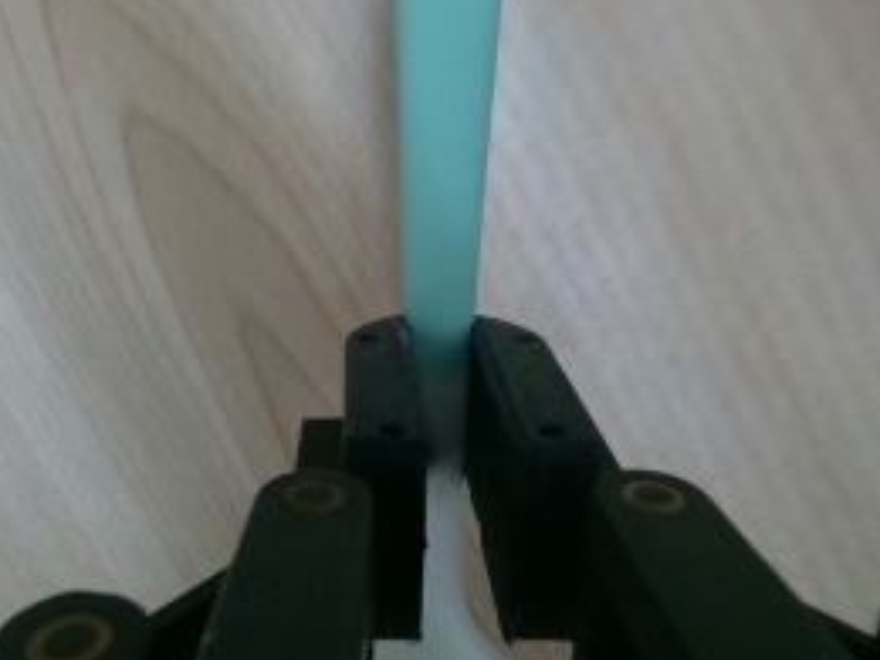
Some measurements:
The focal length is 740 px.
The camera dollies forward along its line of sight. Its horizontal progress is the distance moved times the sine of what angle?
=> around 11 deg
